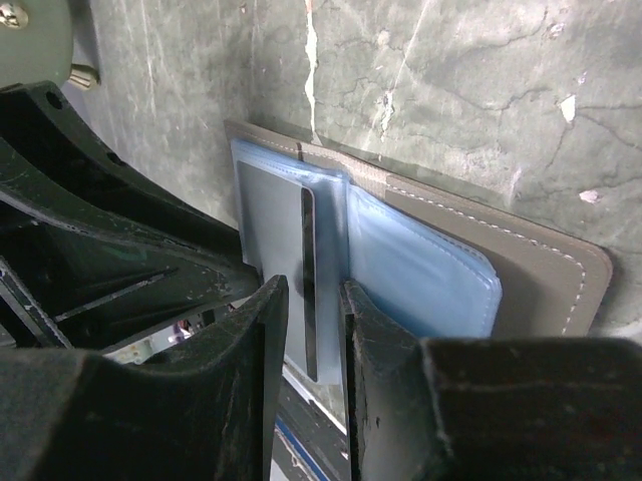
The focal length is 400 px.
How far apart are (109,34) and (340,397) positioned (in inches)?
13.02

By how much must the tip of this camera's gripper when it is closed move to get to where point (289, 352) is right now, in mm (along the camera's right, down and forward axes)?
(-15, 35, 29)

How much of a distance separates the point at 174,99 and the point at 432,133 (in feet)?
0.657

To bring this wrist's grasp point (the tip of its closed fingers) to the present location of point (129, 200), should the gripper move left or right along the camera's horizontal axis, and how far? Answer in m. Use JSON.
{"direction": "left", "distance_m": 0.083}

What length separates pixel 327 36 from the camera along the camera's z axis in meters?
0.122

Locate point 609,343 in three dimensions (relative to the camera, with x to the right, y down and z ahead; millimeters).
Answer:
(24, 9, 34)

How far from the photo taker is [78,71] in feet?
1.269

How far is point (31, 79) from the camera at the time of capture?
34.9cm

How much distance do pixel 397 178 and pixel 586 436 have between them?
9.4cm

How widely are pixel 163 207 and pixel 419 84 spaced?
0.126 metres

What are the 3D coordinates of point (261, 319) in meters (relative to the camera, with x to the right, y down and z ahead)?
(-0.018, 0.022, 0.104)

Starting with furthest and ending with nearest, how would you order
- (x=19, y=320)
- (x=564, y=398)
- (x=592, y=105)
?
(x=19, y=320) → (x=592, y=105) → (x=564, y=398)

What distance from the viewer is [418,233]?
11.1 cm

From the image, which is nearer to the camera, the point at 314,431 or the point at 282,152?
the point at 282,152

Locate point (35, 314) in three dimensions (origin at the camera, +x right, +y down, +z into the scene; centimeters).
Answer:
(-11.4, 3.0, 15.2)

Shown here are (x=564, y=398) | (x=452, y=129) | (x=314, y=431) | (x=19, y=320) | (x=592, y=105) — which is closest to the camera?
(x=564, y=398)

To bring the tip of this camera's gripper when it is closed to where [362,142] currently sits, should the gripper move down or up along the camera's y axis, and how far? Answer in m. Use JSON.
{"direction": "up", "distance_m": 0.047}

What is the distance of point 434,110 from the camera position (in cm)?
10.0

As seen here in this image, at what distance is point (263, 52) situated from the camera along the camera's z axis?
0.501 feet

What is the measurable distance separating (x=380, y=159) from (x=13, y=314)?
5.80 inches

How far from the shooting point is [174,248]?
0.526ft

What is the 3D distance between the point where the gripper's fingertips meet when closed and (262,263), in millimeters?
37

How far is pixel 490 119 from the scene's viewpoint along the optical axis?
89mm

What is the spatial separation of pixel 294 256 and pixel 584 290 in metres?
0.094

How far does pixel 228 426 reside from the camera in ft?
0.222

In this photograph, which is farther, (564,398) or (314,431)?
(314,431)

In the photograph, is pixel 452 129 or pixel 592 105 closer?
pixel 592 105
